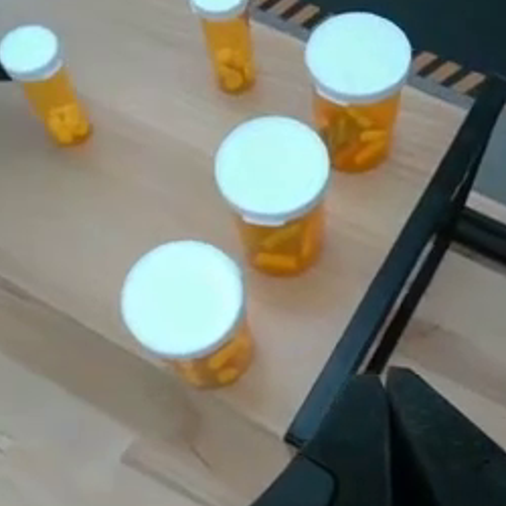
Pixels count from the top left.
Do you know how wide the white cap at pixel x=359, y=45 is in millimeters? Roughly is fine. Leave out the unit.
44
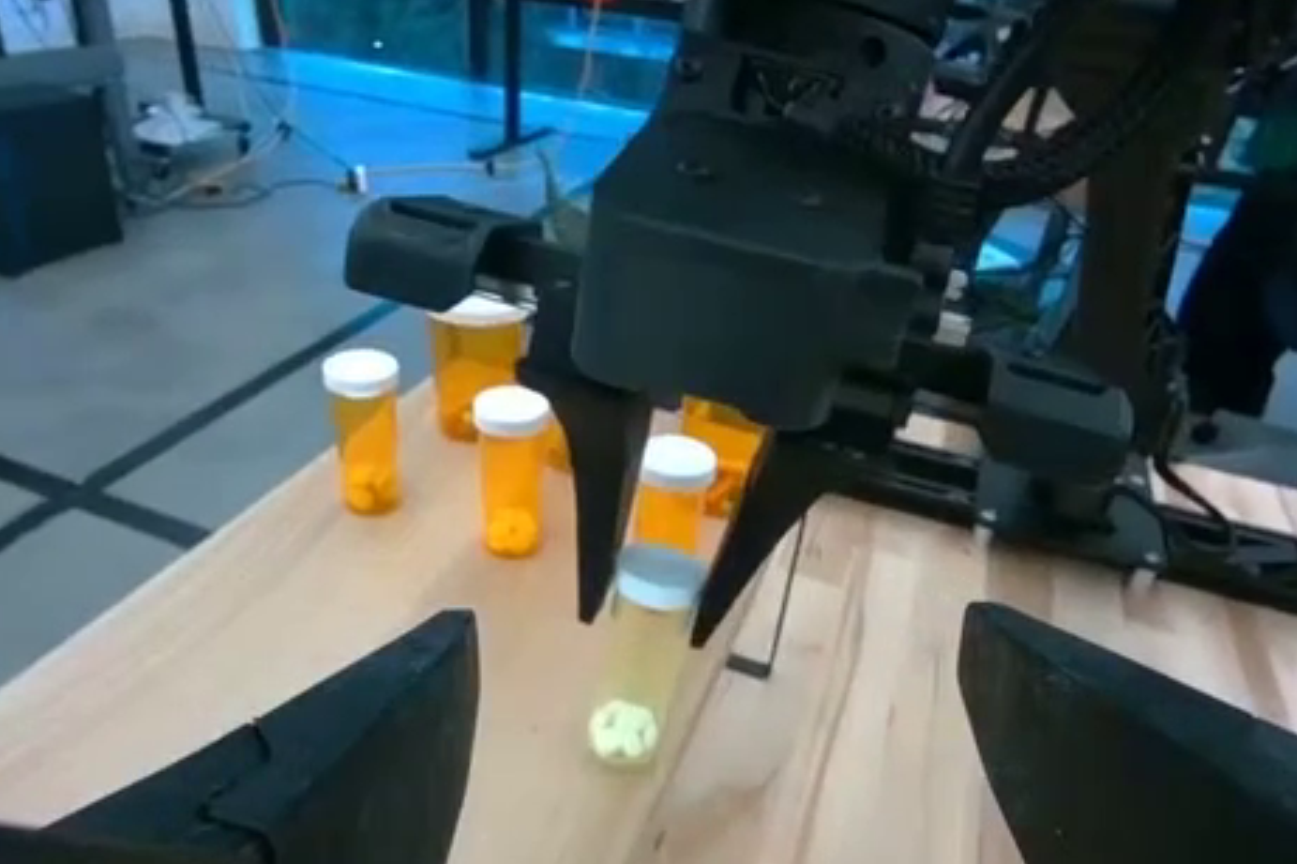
Do you know how wide the pale yellowish bottle at pixel x=662, y=575 is in millimeters? Roughly is fine. Leave out the unit.
23
